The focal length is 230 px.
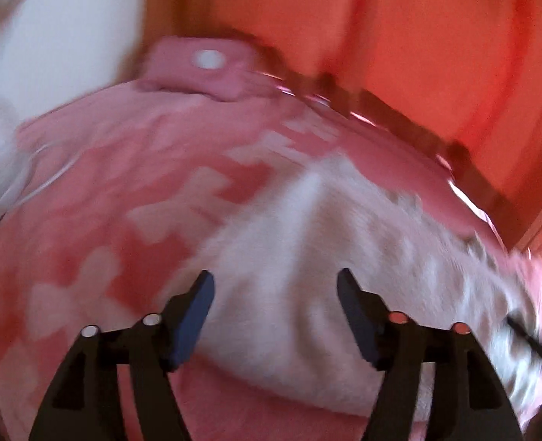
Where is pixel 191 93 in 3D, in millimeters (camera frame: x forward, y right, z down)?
(383, -155, -244)

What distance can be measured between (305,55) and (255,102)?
139mm

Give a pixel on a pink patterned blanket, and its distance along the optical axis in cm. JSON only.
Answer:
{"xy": [130, 207], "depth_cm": 20.7}

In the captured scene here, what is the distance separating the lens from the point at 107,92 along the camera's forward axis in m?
0.367

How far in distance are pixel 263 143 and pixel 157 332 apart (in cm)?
30.9

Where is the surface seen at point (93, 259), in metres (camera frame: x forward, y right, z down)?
(0.159, -0.155, 0.036)

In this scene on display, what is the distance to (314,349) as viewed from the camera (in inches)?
5.59

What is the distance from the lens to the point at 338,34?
31.2 cm

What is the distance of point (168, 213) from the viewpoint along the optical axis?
217 mm

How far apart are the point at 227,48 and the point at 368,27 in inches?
10.90

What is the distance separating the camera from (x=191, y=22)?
0.348 m

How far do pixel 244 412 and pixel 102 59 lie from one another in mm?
686

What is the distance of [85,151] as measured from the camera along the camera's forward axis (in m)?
0.241

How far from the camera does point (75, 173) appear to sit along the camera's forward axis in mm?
213

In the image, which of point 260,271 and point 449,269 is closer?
point 260,271

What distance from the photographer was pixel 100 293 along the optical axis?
14.3 centimetres

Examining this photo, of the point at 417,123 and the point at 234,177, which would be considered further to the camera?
the point at 417,123

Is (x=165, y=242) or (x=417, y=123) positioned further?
(x=417, y=123)
